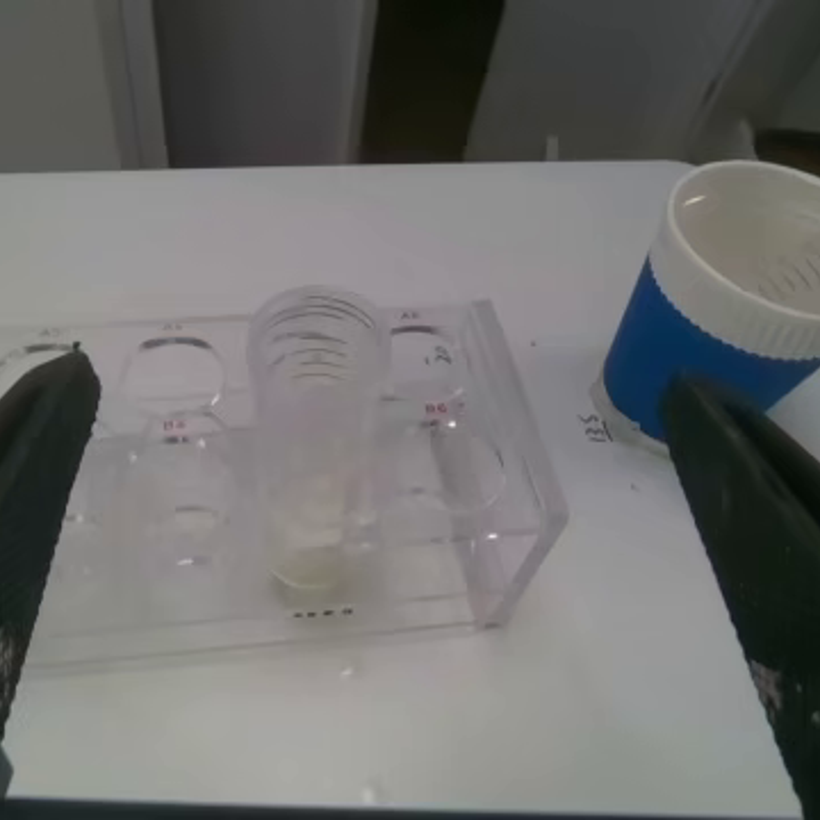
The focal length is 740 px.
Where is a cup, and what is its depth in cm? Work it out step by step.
Location: (702, 329)
Edges: (663, 220), (789, 388)
Size in the image = sqrt((789 - 663)^2 + (388 - 220)^2) = 210 px
True size ≈ 6.9 cm
Depth = focal length * true size / size in the image = 740 * 6.9 / 210 = 24.3 cm
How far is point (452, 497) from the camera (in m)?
0.21
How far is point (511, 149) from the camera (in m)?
1.43
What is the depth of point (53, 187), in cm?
35.0
